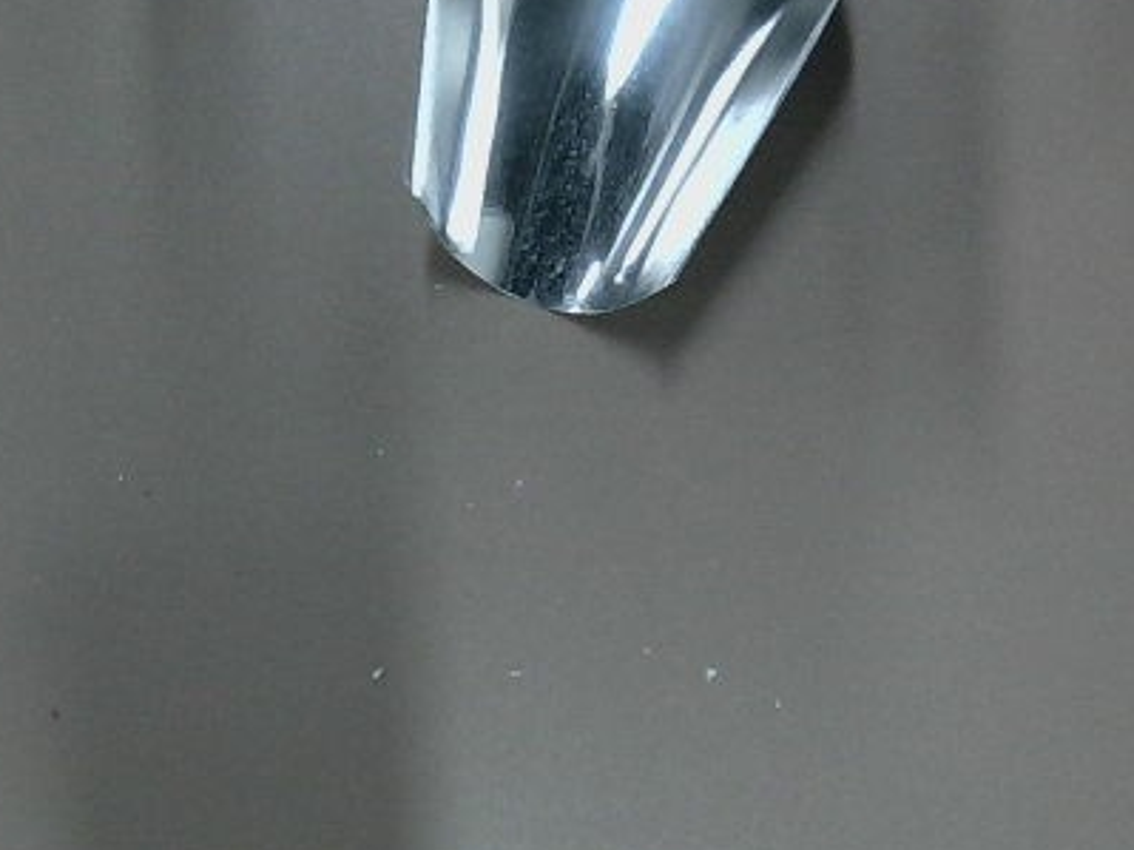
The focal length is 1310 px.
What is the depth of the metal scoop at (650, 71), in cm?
31.5
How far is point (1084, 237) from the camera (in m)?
0.332
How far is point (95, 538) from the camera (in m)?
0.336
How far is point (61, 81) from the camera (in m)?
0.335
